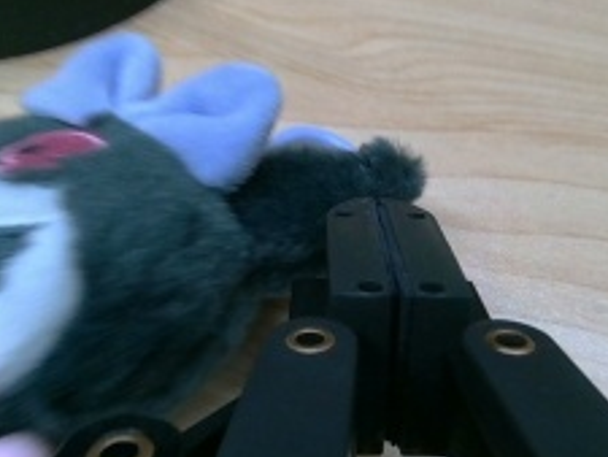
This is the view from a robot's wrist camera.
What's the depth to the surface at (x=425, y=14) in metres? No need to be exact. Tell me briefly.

0.18 m, roughly.

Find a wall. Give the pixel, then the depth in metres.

I don't see the wall anywhere in the frame.

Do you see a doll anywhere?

Yes

